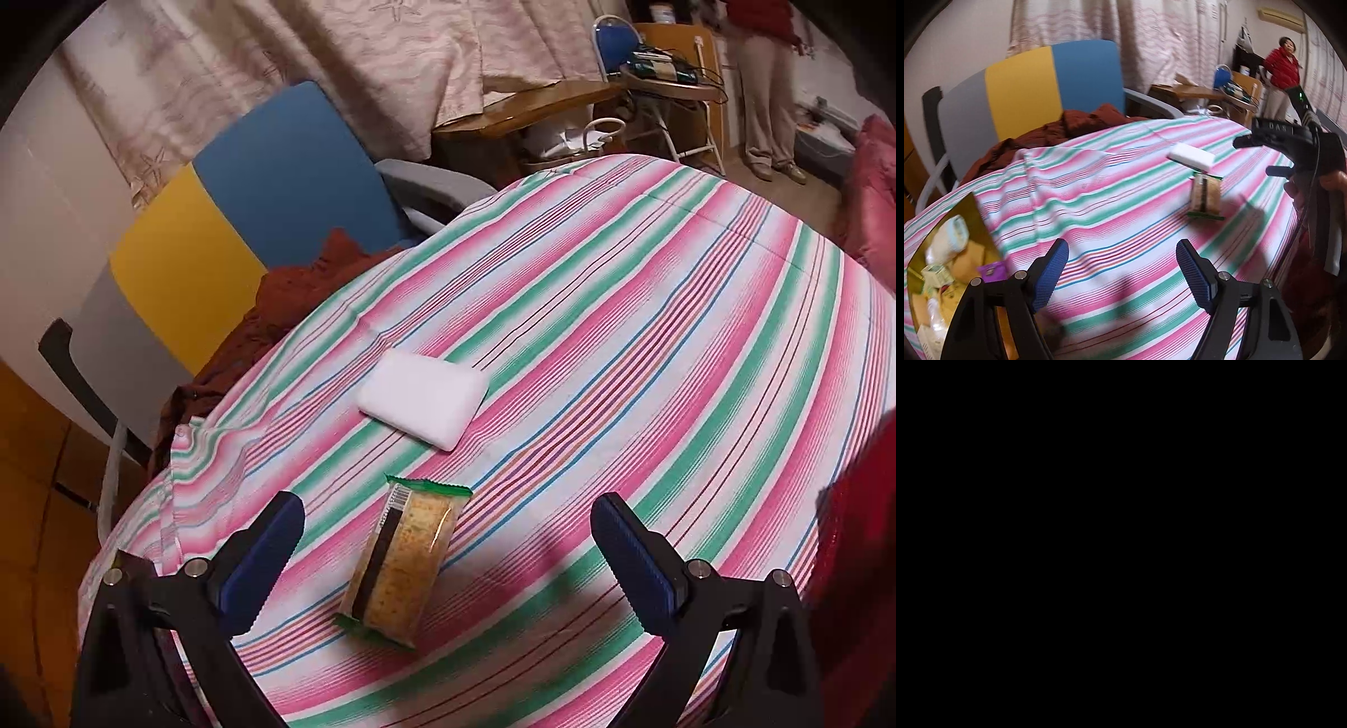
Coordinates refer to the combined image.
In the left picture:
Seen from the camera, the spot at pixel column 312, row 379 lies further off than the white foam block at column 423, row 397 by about 9.1 cm.
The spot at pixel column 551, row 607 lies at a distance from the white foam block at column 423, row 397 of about 16.0 cm.
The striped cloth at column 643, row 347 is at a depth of 21.3 cm.
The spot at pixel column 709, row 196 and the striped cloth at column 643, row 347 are 26.2 cm apart.
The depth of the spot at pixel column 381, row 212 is 79.6 cm.
